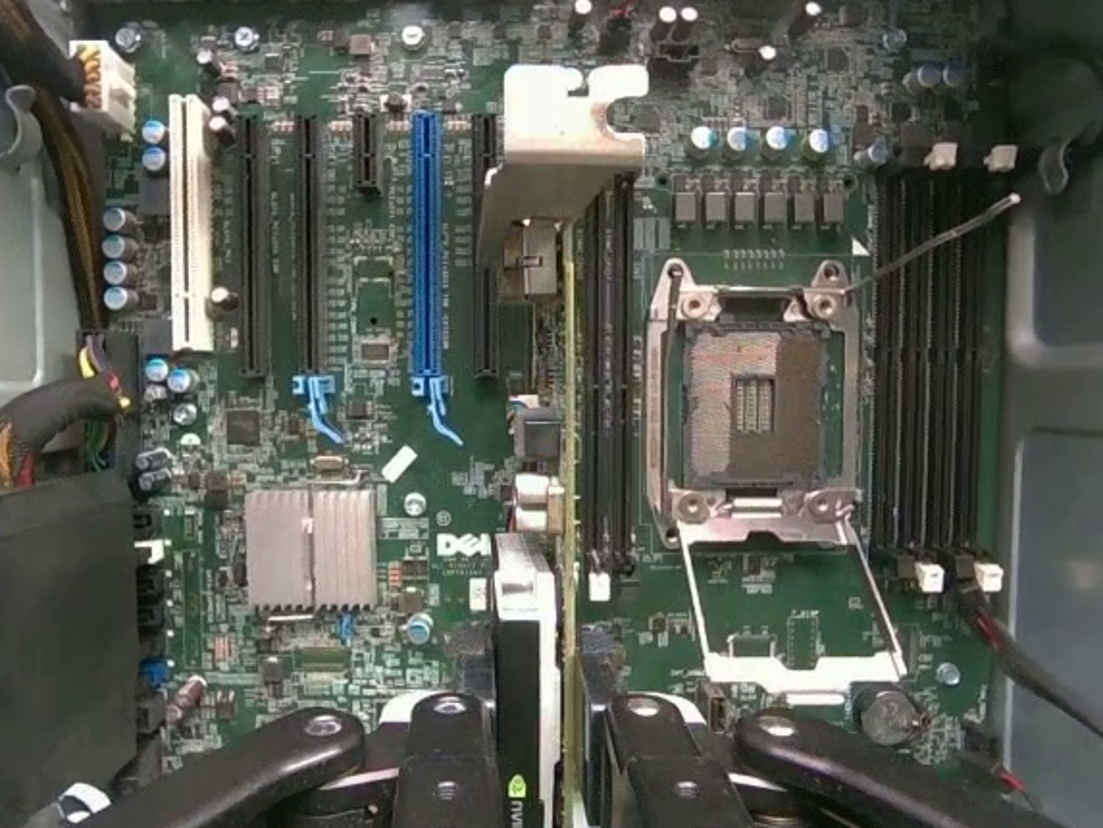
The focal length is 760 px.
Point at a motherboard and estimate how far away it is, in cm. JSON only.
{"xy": [728, 434], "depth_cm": 27.1}
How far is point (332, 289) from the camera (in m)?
0.270
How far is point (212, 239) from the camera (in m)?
0.268
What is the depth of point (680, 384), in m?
0.271
